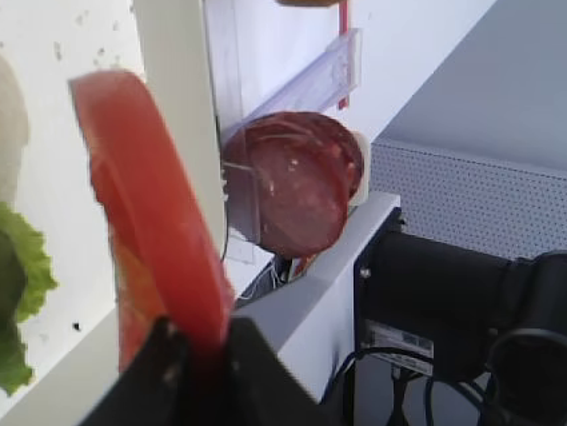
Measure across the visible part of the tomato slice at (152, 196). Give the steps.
Physical size ≈ 4.5 cm
Endpoints: (131, 74), (175, 324)
Size in the image = √((175 - 131)² + (324 - 74)²) = 254 px
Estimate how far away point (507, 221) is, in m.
1.659
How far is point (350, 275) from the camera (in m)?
0.441
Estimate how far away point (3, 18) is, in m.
0.186
